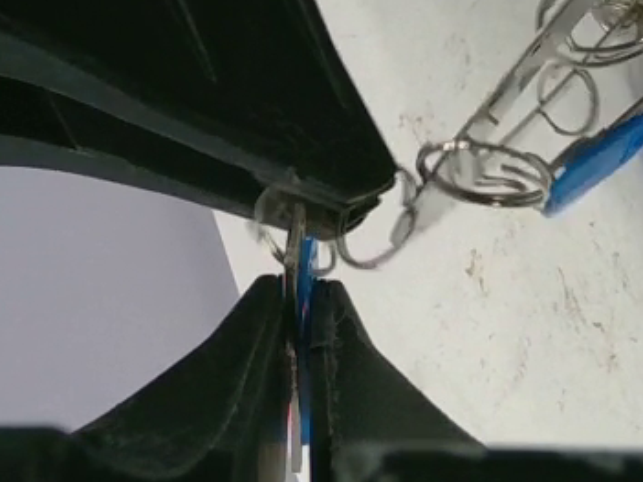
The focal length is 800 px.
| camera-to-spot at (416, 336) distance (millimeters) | 417 |
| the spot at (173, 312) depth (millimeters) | 708 |
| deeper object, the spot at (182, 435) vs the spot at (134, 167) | spot at (134, 167) |
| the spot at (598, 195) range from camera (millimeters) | 274 |
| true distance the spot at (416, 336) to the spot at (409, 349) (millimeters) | 14 |
